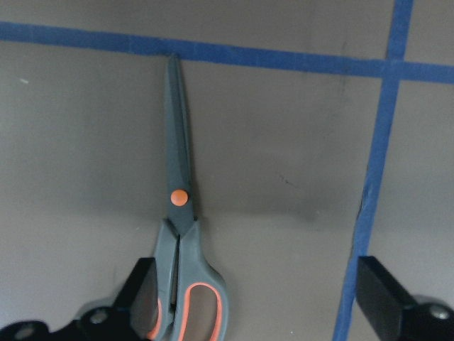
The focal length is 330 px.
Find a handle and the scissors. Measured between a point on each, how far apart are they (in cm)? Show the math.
Handle: at (196, 273), depth ≈ 20.5 cm
Scissors: at (179, 253), depth ≈ 20.4 cm
Gap across the image ≈ 1.6 cm
Depth gap = 20.5 − 20.4 = 0.1 cm
Distance = √(gap across the image² + depth gap²) = √(1.6² + 0.1²) = 1.6 cm
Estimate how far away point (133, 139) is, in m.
0.20
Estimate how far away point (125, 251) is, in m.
0.21
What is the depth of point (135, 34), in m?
0.19
